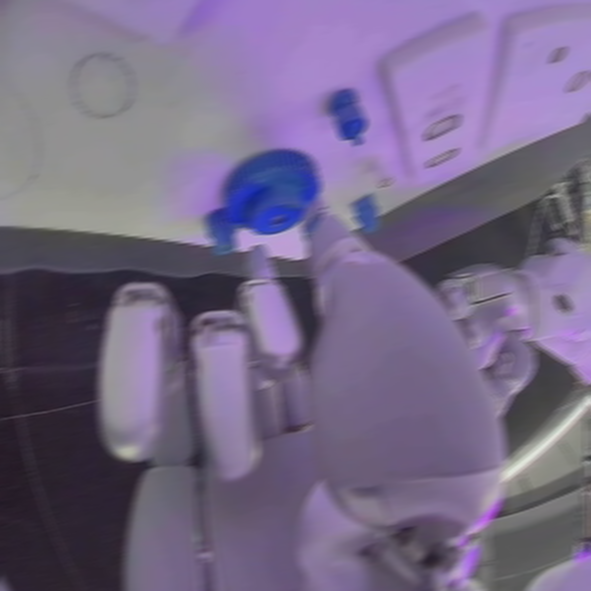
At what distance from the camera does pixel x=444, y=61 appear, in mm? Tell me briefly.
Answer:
Somewhere near 68 millimetres.
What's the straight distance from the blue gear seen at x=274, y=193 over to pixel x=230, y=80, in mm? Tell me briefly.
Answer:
I'd say 56 millimetres.
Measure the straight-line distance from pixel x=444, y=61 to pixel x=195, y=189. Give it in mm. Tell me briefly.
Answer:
About 143 millimetres.
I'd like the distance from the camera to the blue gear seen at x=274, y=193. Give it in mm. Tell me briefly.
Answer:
Somewhere near 121 millimetres.
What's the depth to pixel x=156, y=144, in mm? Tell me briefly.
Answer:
Approximately 85 millimetres.
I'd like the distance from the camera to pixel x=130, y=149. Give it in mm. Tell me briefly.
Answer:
Pixel x=130, y=149 sits about 80 millimetres away.
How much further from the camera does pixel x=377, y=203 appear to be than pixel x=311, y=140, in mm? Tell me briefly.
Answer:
96 millimetres, approximately.
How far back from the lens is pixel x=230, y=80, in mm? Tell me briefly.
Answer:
About 71 millimetres.
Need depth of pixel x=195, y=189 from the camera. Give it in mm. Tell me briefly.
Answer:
Close to 124 millimetres.
